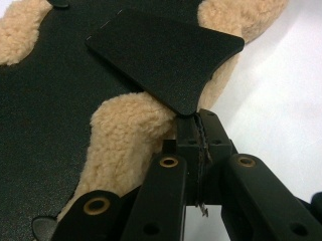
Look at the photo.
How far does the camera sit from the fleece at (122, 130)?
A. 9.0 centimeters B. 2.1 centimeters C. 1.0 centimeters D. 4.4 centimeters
A.
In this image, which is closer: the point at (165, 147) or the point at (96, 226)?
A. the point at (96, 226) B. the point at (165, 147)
A.
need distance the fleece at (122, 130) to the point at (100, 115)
1.3 centimeters
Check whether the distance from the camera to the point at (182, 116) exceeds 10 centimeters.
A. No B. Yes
A.
